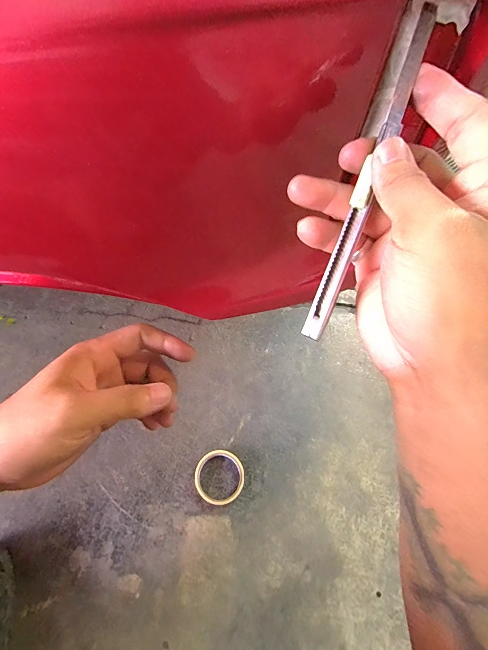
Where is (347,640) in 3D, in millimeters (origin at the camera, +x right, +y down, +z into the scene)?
(159, 490, 536)

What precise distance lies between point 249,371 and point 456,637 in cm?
57.7

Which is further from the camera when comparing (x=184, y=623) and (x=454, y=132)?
(x=184, y=623)

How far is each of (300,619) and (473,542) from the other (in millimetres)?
530

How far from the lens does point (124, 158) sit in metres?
0.26

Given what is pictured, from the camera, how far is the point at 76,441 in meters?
0.20

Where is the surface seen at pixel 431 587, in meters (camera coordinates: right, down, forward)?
(0.100, 0.140, 0.186)

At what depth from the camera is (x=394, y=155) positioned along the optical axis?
0.17 meters

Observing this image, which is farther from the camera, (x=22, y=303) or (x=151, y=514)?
(x=22, y=303)

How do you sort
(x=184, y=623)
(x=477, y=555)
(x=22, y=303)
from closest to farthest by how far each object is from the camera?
(x=477, y=555) < (x=184, y=623) < (x=22, y=303)

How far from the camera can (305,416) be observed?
699 millimetres

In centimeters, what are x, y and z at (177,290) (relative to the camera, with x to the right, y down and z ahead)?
(-7.0, -3.6, 33.4)

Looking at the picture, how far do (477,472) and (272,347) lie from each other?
626 mm

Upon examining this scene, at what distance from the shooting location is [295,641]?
1.738 ft

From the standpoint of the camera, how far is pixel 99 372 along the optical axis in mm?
233

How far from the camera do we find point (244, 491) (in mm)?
618

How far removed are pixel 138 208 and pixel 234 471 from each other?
0.52 m

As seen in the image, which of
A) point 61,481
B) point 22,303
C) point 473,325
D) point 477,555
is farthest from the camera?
point 22,303

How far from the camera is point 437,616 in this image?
185 mm

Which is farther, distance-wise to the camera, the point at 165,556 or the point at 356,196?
the point at 165,556

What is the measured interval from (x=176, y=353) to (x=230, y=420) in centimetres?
47.1

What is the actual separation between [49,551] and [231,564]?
1.037 ft

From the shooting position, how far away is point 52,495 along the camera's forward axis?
23.53 inches
